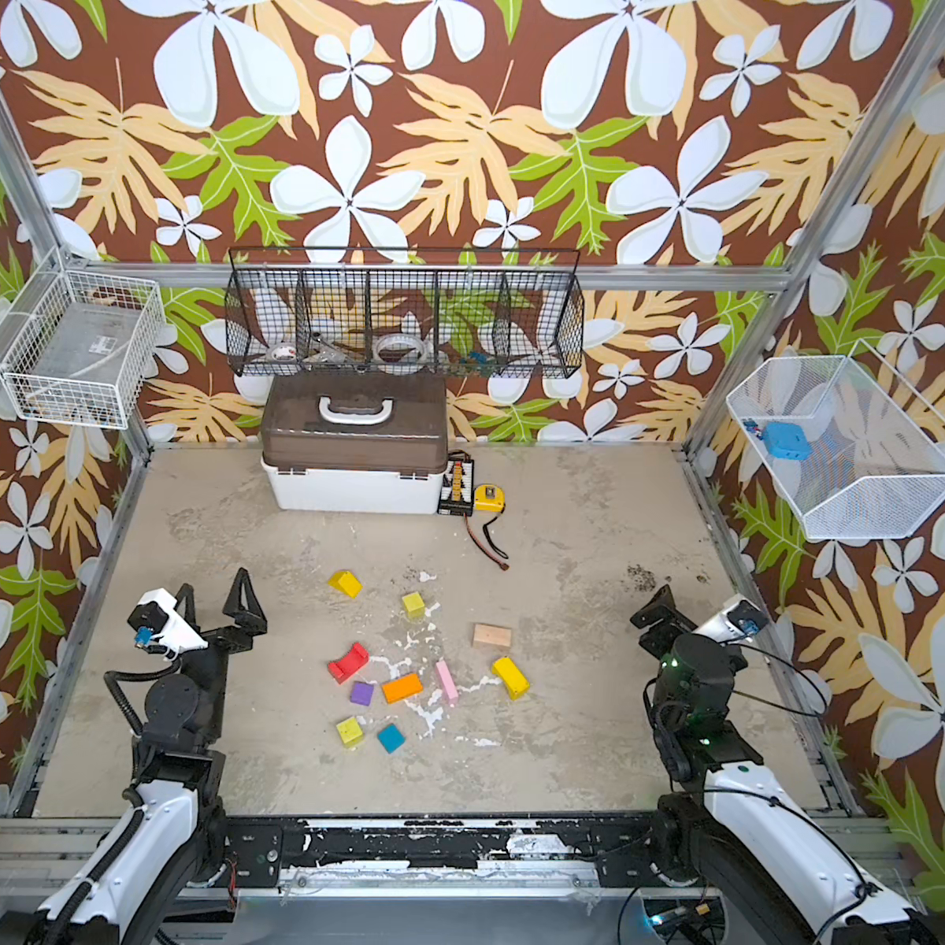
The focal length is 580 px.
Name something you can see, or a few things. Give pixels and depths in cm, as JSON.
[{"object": "orange rectangular wood block", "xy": [398, 690], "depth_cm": 89.6}, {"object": "white storage box brown lid", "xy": [335, 440], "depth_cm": 95.5}, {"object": "blue small device", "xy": [790, 440], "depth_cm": 87.7}, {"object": "black base rail", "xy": [608, 852], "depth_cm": 75.9}, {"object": "aluminium frame post", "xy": [816, 252], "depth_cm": 90.5}, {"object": "yellow triangular wood block", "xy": [343, 579], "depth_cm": 100.4}]
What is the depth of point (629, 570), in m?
1.039
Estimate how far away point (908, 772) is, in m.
0.747
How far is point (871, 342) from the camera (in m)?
0.802
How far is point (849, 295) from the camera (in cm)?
85.3
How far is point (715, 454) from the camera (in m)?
1.216
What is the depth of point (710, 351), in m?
1.092
